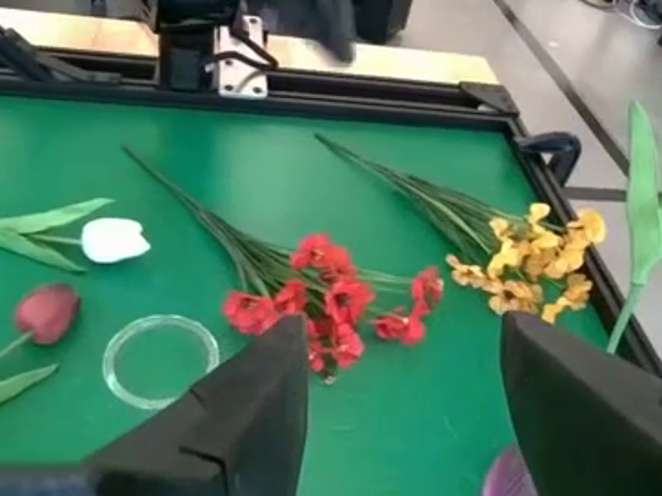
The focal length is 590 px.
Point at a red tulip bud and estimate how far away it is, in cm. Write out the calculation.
Location: (48, 306)
Edge pixels: (28, 332), (72, 288)
Size in pixels = √((72 - 28)² + (332 - 288)²) = 62 px
True size ≈ 3.9 cm
Depth = focal length × true size / size in pixels = 590 × 3.9 / 62 = 37.1 cm
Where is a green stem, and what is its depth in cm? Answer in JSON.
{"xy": [20, 340], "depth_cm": 39.2}
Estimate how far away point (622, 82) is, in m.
2.902
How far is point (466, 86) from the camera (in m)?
0.728
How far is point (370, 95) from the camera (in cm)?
70.1
